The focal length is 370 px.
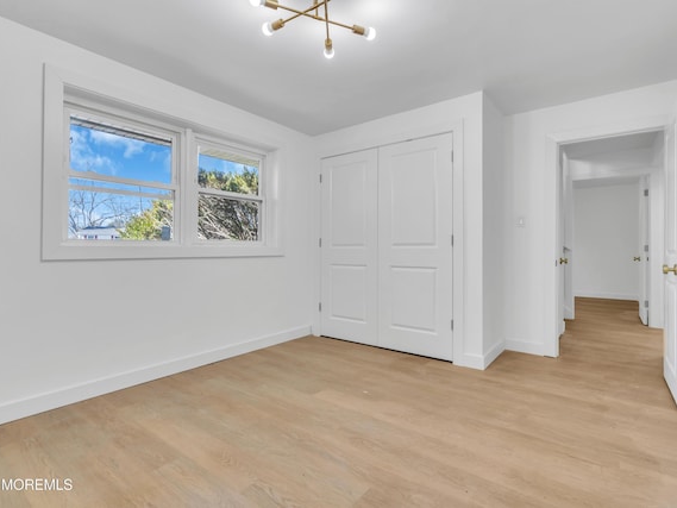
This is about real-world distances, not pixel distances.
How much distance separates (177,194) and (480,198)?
2530 mm

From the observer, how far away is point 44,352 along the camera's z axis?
224 centimetres

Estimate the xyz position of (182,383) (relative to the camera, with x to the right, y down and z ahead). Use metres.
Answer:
(-1.16, 0.97, 2.72)

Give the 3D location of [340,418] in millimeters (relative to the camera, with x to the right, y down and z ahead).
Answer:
(13, 969, 2168)

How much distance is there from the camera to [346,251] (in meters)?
3.99

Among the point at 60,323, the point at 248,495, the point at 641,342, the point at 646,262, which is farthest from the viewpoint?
the point at 646,262

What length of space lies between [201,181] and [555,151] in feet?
10.7

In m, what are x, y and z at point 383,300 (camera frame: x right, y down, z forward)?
(0.45, 0.47, 3.71)

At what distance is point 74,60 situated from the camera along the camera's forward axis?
2.37 m

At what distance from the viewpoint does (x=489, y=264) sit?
3.27 metres

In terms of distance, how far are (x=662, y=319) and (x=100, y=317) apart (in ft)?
19.6

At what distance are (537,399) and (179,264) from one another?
2.81m

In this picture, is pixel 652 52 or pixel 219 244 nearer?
pixel 652 52

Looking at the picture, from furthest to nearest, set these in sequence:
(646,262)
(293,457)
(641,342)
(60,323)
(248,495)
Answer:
(646,262) → (641,342) → (60,323) → (293,457) → (248,495)

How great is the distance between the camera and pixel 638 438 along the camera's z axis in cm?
192

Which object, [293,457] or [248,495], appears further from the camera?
[293,457]

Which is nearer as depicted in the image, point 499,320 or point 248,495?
point 248,495

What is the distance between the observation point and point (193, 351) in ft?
10.1

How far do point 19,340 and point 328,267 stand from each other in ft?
8.89

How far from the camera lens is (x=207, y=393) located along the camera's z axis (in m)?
2.54

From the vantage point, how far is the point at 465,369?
306 centimetres

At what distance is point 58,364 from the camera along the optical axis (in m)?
2.29

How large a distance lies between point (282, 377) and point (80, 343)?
1394mm
